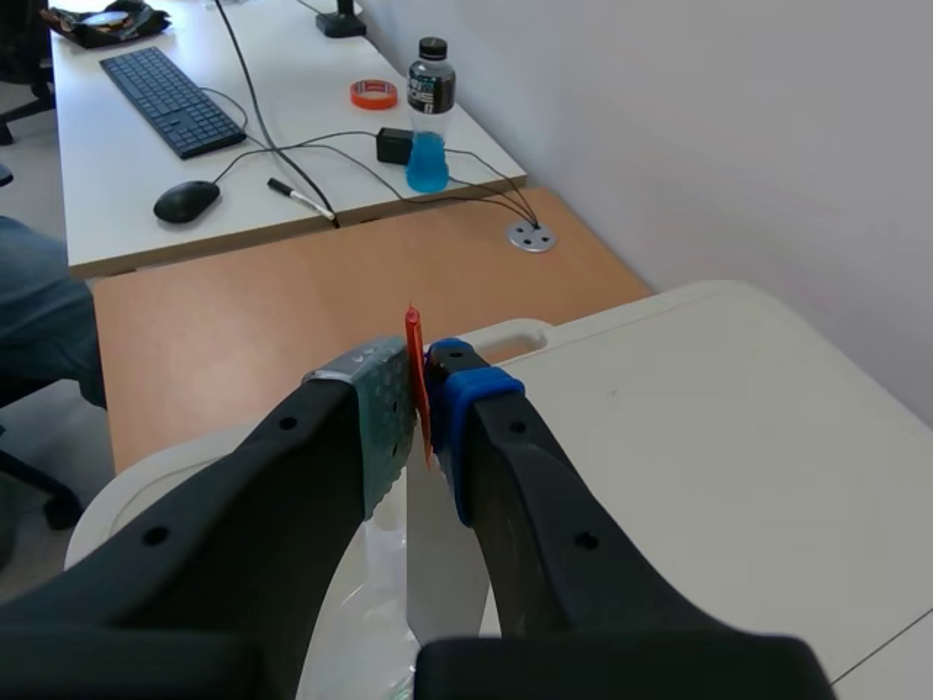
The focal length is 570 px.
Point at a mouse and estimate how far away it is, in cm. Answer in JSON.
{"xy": [187, 201], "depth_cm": 80.8}
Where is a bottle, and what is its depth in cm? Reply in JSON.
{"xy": [426, 139], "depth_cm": 88.3}
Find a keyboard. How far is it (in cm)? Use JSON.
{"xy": [162, 95], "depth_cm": 102.3}
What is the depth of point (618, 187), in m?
0.817
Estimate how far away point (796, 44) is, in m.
0.538
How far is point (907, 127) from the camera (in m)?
0.479
